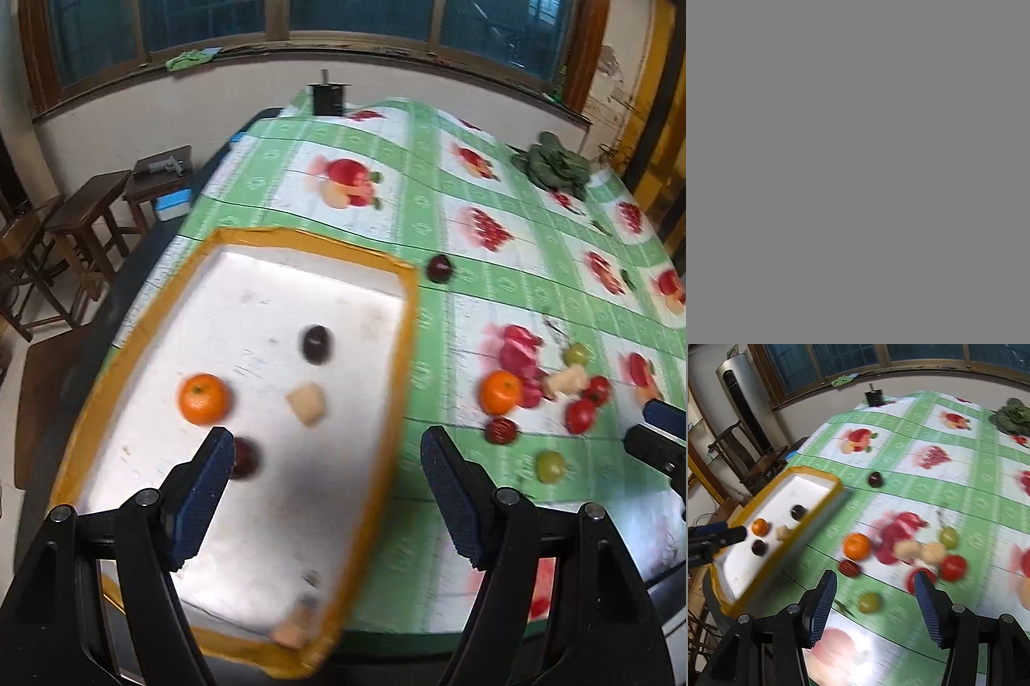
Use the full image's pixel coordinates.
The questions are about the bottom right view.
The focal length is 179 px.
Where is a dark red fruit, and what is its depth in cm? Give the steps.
Position in the image: (849, 568)
Edge pixels: (839, 562), (859, 575)
Size in pixels = sqrt((859 - 839)^2 + (575 - 562)^2) = 24 px
Actual size ≈ 2.9 cm
Distance from the camera = focal length * actual size / size in pixels = 179 * 2.9 / 24 = 21.6 cm
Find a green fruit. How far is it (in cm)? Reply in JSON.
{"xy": [869, 603], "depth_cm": 18.0}
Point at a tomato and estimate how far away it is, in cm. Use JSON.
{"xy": [953, 568], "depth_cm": 17.2}
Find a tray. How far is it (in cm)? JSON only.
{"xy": [811, 517], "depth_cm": 25.5}
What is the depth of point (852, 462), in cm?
37.6
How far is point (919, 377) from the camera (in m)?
0.89
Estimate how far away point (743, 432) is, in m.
1.21
